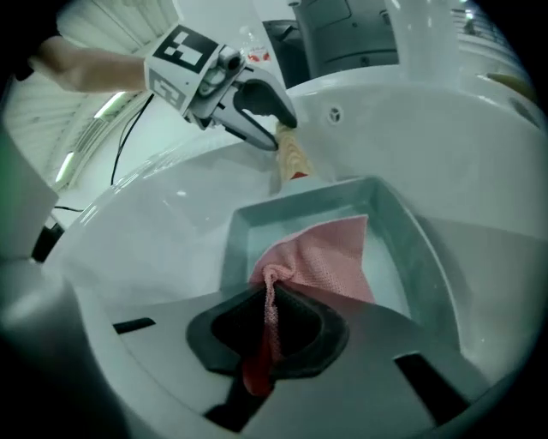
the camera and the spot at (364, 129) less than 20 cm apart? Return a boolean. True
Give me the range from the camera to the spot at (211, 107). 11.4 cm
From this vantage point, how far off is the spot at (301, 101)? 15.8 cm
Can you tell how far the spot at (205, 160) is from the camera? 19.5 cm
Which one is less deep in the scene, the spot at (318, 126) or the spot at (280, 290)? The spot at (280, 290)
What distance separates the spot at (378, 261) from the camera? 9.2 cm
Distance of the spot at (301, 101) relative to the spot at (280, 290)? 24.7 cm
